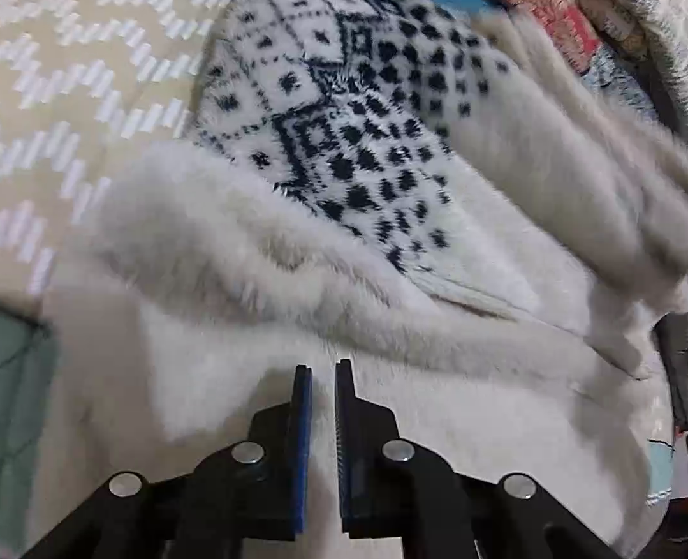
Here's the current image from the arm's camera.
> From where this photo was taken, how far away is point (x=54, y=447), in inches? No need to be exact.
4
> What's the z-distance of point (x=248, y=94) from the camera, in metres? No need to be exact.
0.15
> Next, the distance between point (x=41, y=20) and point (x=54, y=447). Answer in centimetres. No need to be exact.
18
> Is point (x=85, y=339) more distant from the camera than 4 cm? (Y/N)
Y
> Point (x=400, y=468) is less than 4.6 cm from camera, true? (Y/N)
N
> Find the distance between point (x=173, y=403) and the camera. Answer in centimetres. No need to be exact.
11
